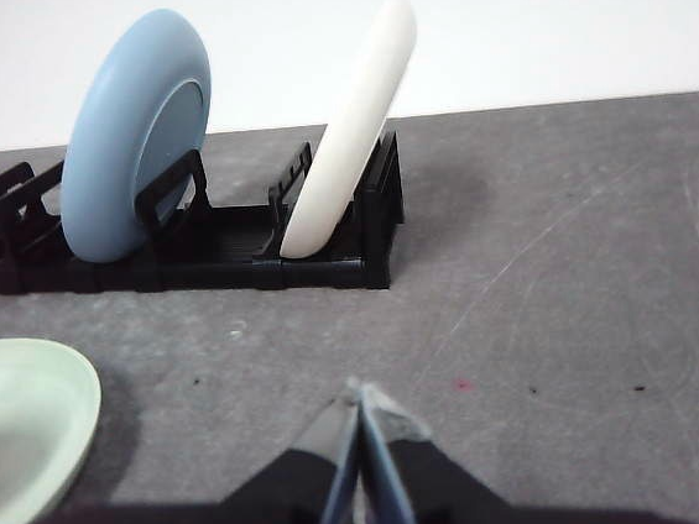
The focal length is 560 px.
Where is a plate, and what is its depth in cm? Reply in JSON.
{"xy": [144, 115], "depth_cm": 36.0}
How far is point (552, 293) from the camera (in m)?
0.37
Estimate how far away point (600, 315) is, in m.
0.34
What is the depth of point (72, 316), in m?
0.42
